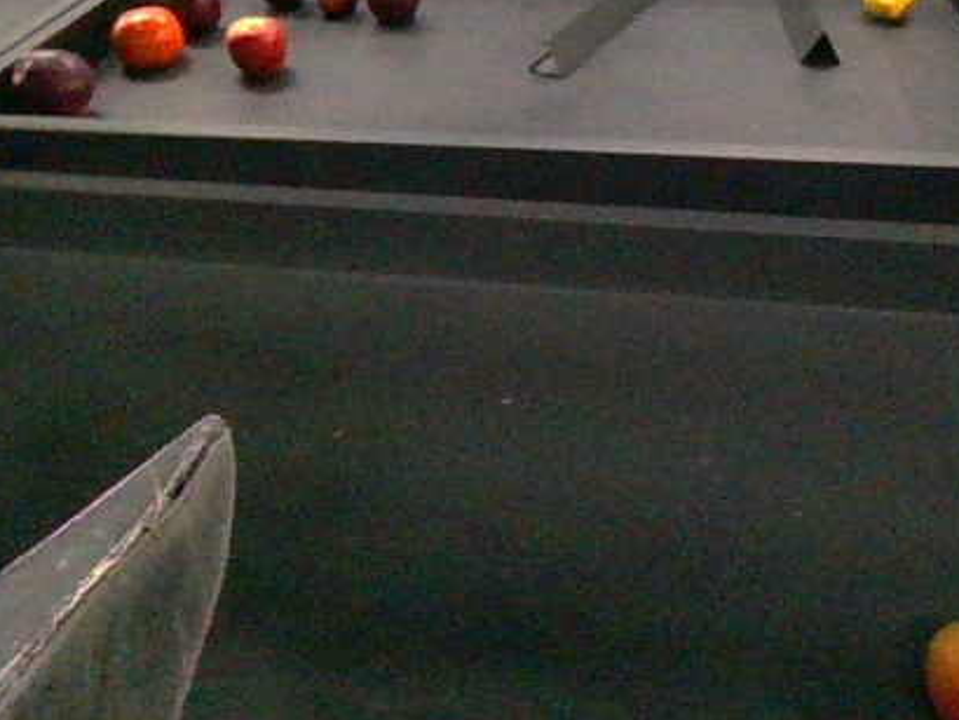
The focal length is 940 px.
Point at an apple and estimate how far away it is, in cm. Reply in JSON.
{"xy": [254, 38], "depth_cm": 115.8}
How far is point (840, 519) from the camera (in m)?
0.597
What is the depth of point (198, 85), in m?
1.159
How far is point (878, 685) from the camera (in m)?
0.499
